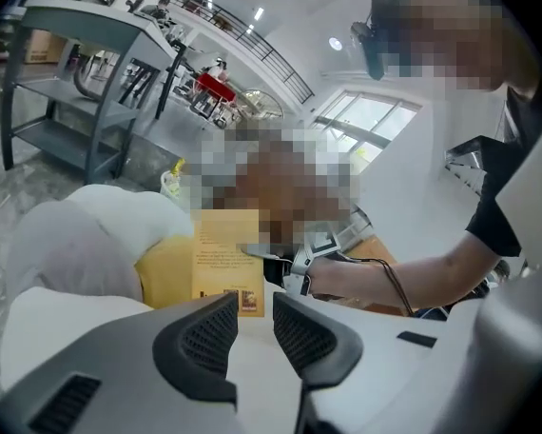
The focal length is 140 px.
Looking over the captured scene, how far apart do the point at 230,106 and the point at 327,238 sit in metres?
3.439

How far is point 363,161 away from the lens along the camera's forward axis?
137.91 inches

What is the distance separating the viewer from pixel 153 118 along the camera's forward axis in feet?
2.761

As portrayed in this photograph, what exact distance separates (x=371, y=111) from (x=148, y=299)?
6.381m

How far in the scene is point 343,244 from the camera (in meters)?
2.751

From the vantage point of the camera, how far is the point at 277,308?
99 millimetres

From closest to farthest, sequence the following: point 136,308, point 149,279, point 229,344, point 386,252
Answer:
point 229,344, point 136,308, point 149,279, point 386,252

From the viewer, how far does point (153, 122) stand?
805 millimetres

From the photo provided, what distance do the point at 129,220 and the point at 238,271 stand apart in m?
0.363

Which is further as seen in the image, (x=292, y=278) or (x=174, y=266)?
(x=174, y=266)

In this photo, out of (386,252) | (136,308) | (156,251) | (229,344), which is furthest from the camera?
(386,252)

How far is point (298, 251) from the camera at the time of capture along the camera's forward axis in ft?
0.857

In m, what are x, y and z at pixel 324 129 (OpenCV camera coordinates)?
(2.086, -3.325, 4.936)

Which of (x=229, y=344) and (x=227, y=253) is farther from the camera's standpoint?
(x=227, y=253)

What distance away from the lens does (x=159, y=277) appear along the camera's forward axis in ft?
1.074

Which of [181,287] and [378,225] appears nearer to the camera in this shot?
[181,287]

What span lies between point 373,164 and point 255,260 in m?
3.920

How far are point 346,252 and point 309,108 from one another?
6233 mm

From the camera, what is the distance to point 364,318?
0.061 metres

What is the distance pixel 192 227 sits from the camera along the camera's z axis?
1.847ft

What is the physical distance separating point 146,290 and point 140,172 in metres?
0.793

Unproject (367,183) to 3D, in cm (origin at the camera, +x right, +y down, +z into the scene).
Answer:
(220.4, -77.8, 295.6)

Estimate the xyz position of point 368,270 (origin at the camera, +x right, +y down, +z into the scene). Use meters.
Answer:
(0.190, 0.102, 0.242)
